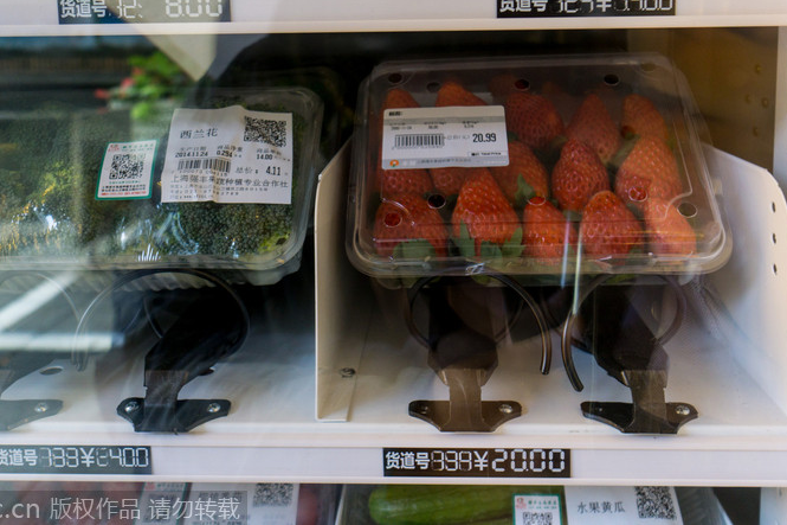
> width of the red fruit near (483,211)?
0.03m or so.
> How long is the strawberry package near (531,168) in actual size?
I'd say 0.18m.
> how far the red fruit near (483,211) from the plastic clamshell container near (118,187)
That's roughly 0.19m.
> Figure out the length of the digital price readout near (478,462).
0.08m end to end.
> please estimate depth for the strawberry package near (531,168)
I'd say 0.50m.
